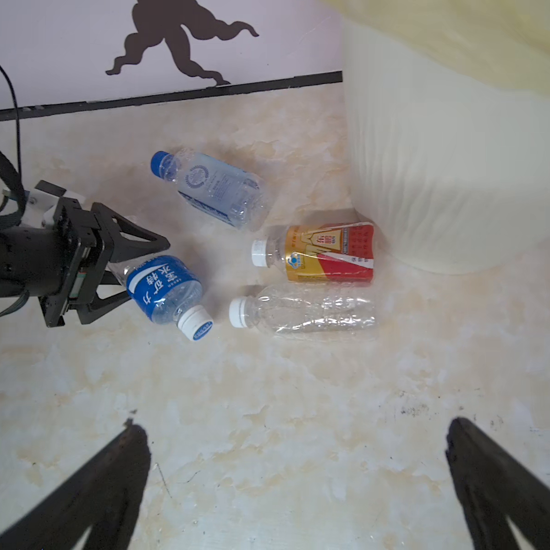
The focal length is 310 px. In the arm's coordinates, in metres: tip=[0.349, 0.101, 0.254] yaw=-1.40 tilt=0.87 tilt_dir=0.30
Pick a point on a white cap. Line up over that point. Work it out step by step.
White cap: at (195, 321)
Spot straight below the gripper: (330, 410)
Error right in the image ≈ -0.132 m
Error up in the image ≈ 0.081 m
Image right, in the arm's axes = (cos(yaw), sin(yaw)) = (cos(-1.40), sin(-1.40)) = (0.170, -0.985)
Image up, in the arm's axes = (-sin(yaw), cos(yaw)) = (0.985, 0.170)
Move = error right * image right + error up * image up = -0.132 * (0.170, -0.985) + 0.081 * (0.985, 0.170) = (0.057, 0.144) m
New position = tip + move = (0.349, 0.101) + (0.057, 0.144) = (0.406, 0.245) m
Length of the move = sqrt(0.057^2 + 0.144^2) = 0.155 m
Lined up already (within 0.02 m)? 0.155 >= 0.02, so no
